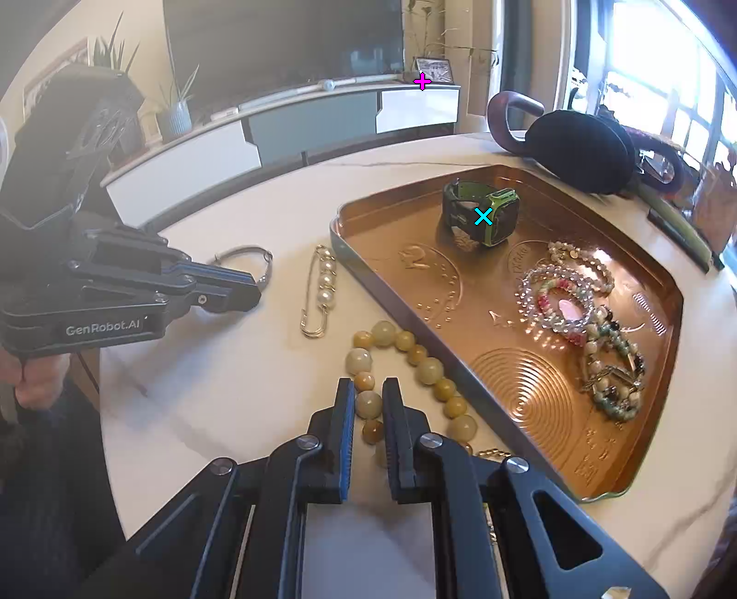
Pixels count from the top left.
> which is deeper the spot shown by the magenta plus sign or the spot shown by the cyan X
the spot shown by the magenta plus sign
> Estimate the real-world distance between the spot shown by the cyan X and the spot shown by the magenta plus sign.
1.410 metres
